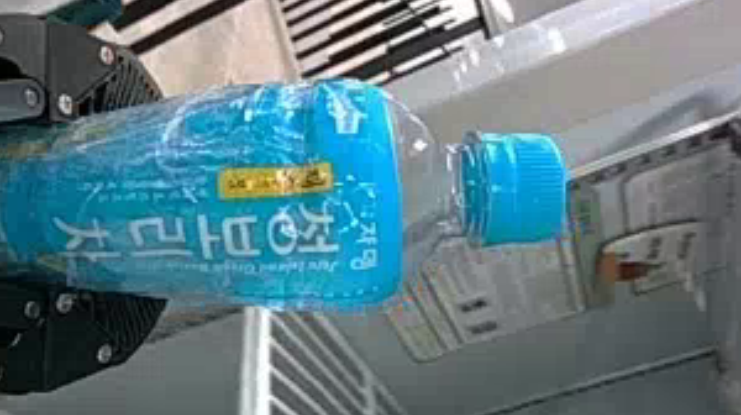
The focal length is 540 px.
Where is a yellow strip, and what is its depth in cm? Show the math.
Location: (243, 184)
Edges: (218, 184), (331, 178)
Size in the image = sqrt((331 - 218)^2 + (184 - 178)^2) = 113 px
Actual size: about 2.3 cm
Depth = focal length * actual size / size in the image = 540 * 2.3 / 113 = 11.0 cm
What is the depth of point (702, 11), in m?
0.256
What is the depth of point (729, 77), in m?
0.283
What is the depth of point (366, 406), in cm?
40.8
